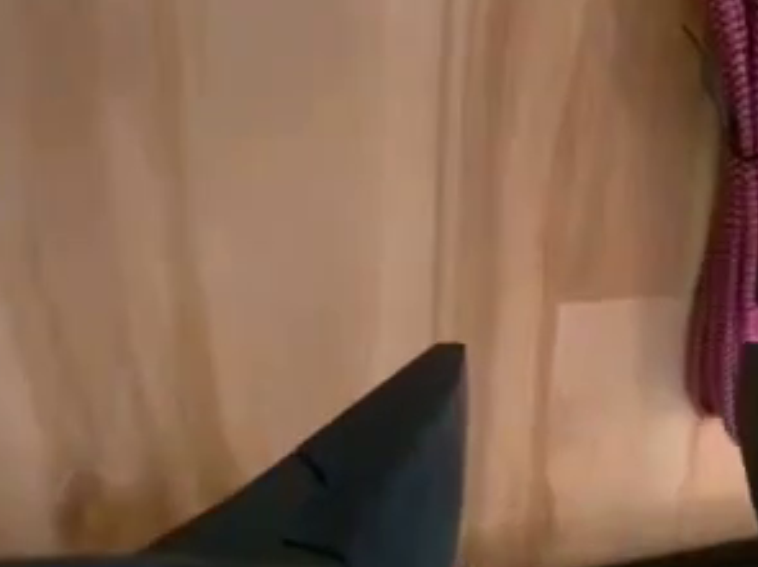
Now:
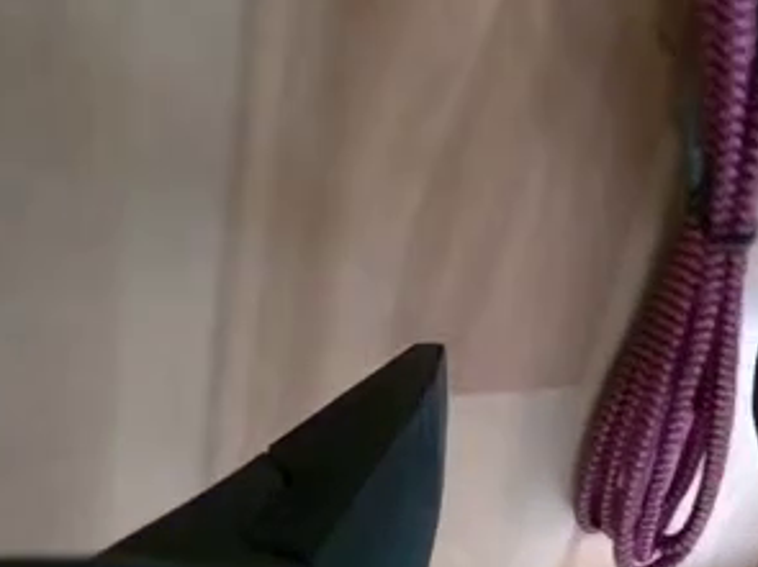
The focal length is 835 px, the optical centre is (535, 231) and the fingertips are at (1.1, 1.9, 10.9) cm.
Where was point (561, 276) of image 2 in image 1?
[651, 205]
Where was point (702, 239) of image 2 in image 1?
[739, 162]
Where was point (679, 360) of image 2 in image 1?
[740, 255]
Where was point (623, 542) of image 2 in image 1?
[730, 426]
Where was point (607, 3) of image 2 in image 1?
[649, 10]
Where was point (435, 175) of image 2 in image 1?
[559, 136]
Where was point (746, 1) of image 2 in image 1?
out of view
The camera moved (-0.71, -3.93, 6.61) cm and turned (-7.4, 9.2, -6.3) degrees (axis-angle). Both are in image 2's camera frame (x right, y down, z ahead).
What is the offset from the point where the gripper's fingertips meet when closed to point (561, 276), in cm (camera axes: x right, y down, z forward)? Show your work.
In image 1: (651, 205)
Lens distortion: small
Without the rotation = (651, 205) rotated by (7.4, -9.2, 6.3) degrees = (525, 102)
Parallax in y = 102 - 276 = -174 px
Pixels from centre = 102 - 231 = -129 px
Depth = (focal length * move down - pixels from centre * move ahead) / parallax = (835 * (-3.93) - (-129) * 6.61) / (-174) = (-3281.55 - (-852.69)) / (-174) = -2428.86 / (-174) = 14.0 cm
Right of the camera = (x - centre x) * depth / focal length = (561 - 535) * 14.0 / 835 = 0.4 cm
Down from the camera = (y - centre y) * depth / focal length = (276 - 231) * 14.0 / 835 = 0.8 cm
Offset = (right, down, depth) - fingertips = (0.4, 0.8, 14.0) - (1.1, 1.9, 10.9) = (-0.7, -1.1, 3.1) cm
If I closed now, would that point be between the fingertips? no
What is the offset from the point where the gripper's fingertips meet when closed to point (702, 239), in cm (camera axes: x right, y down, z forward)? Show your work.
In image 1: (739, 162)
Lens distortion: small
Without the rotation = (739, 162) rotated by (7.4, -9.2, 6.3) degrees = (616, 70)
Parallax in y = 70 - 239 = -169 px
Pixels from centre = 70 - 231 = -161 px
Depth = (focal length * move down - pixels from centre * move ahead) / parallax = (835 * (-3.93) - (-161) * 6.61) / (-169) = (-3281.55 - (-1064.21)) / (-169) = -2217.34 / (-169) = 13.1 cm
Right of the camera = (x - centre x) * depth / focal length = (702 - 535) * 13.1 / 835 = 2.6 cm
Down from the camera = (y - centre y) * depth / focal length = (239 - 231) * 13.1 / 835 = 0.1 cm
Offset = (right, down, depth) - fingertips = (2.6, 0.1, 13.1) - (1.1, 1.9, 10.9) = (1.5, -1.8, 2.2) cm
If I closed now, would that point be between the fingertips? no
